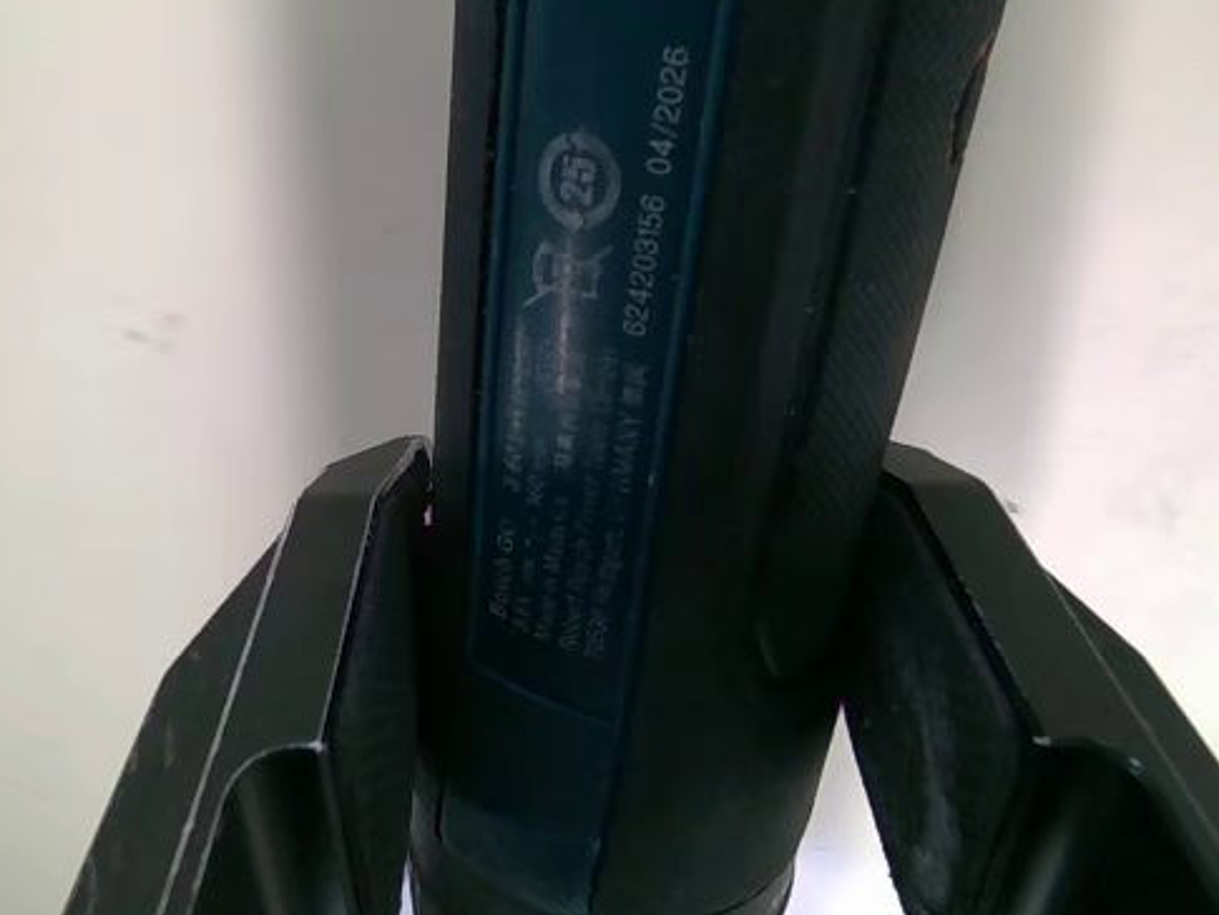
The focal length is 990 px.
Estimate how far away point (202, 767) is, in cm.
5.8
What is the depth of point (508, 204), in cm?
6.7
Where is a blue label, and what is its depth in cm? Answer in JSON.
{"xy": [612, 66], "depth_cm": 6.1}
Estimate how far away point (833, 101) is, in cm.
6.0
